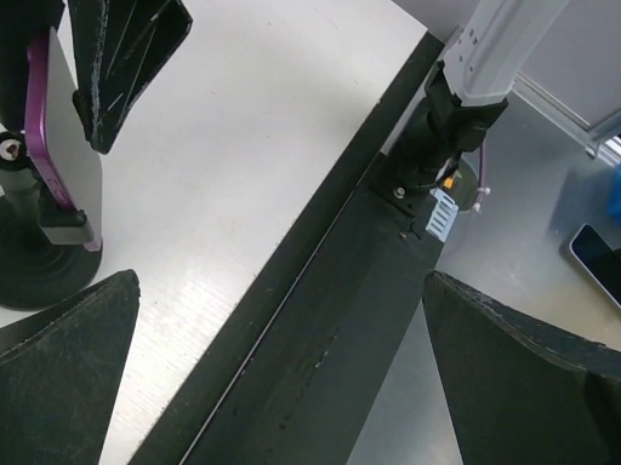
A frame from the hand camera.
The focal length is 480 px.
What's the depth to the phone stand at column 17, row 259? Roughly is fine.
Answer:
15 in
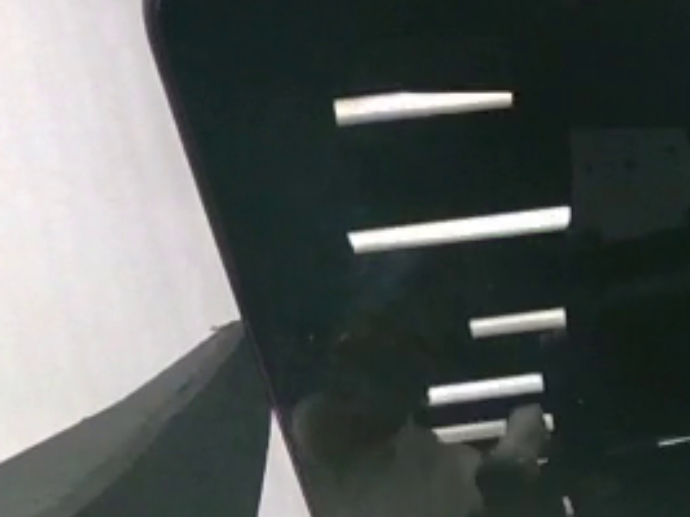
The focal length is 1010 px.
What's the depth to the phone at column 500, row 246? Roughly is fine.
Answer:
5 in
